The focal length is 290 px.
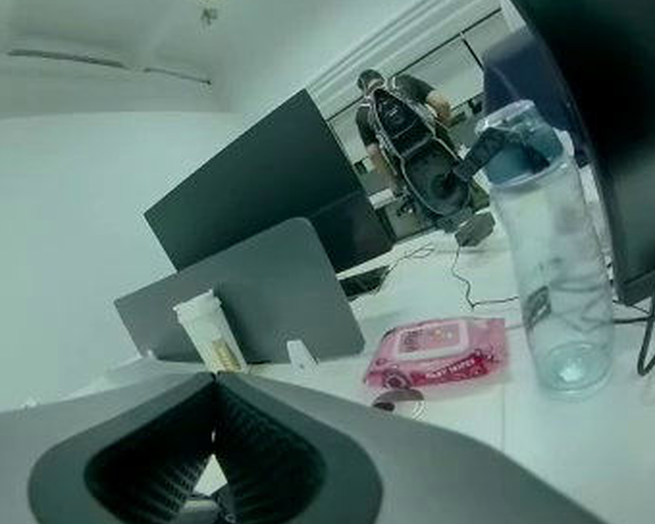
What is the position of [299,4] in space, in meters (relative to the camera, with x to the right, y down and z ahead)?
(-0.073, -2.735, 2.509)

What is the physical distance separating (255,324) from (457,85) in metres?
3.317

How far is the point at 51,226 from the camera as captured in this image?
1239 mm

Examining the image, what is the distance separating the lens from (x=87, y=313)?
132.7 centimetres

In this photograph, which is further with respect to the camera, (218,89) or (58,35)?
(218,89)

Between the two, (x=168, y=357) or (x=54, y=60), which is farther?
(x=54, y=60)

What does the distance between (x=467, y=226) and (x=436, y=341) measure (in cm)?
35.9

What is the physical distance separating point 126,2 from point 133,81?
2.727 feet

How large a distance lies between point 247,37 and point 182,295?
361.2 cm

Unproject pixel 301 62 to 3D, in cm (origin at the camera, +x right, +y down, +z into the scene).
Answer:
(-14.6, -216.7, 281.9)

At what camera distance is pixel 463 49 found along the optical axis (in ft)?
8.511

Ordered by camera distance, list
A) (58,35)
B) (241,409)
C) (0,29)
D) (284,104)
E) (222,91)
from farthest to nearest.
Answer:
(222,91), (58,35), (0,29), (284,104), (241,409)

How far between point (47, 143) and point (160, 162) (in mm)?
993

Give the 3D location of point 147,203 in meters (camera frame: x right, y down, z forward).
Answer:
(-1.374, -0.454, 1.921)

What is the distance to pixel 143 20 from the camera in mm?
1886

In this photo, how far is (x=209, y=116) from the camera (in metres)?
2.944

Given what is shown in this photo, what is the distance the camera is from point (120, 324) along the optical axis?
1.488 m

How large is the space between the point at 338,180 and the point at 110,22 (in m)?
3.075

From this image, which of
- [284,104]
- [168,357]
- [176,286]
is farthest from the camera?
[168,357]

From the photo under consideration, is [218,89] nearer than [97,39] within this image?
No

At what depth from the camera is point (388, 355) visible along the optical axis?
0.403 metres

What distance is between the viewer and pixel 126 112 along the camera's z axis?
1.997m

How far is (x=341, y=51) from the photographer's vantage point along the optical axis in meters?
2.631
